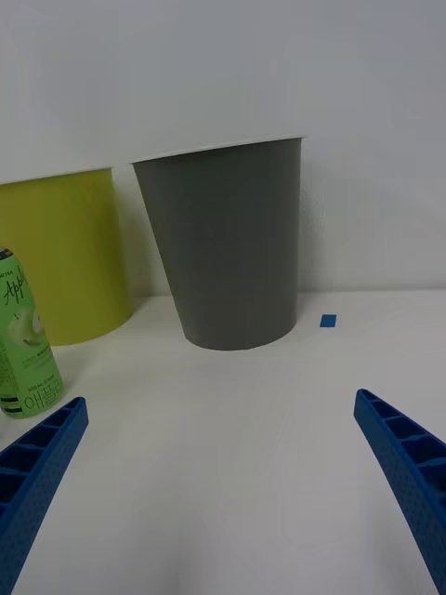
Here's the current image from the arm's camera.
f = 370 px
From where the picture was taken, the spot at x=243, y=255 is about 39.1 centimeters away.
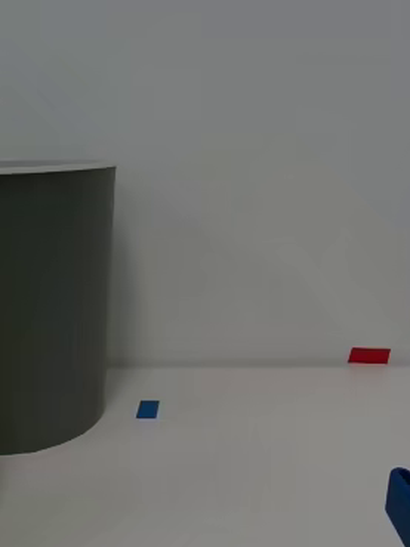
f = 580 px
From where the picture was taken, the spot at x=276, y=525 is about 38.0 centimeters away.
